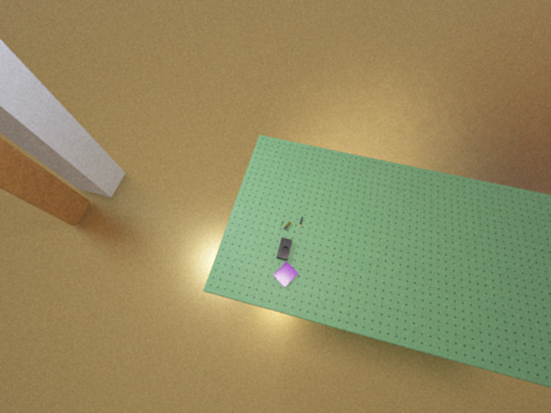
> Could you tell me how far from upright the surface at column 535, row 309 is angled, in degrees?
90
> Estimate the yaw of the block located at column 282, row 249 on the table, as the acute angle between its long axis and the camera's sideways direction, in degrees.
76
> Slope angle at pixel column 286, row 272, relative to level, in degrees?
0
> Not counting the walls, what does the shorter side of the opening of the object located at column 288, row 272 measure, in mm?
64
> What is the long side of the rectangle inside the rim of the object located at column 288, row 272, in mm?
74
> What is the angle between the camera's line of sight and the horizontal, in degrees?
65
